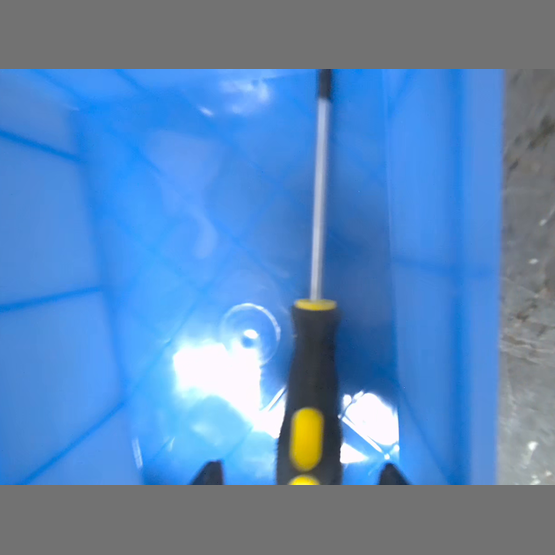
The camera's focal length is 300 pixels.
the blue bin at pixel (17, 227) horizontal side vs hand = left
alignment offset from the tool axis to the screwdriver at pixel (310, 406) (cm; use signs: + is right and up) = (0, 1)
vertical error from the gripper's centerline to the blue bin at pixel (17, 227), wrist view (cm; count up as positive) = 6
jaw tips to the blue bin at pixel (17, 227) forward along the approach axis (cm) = 3
